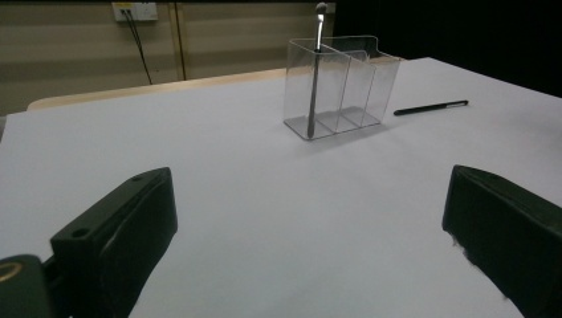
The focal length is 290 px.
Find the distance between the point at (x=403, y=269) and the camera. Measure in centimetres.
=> 20.1
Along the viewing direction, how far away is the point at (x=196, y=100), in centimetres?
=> 40.9
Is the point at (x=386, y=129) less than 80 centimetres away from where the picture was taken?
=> yes
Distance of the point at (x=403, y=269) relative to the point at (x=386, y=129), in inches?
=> 8.5
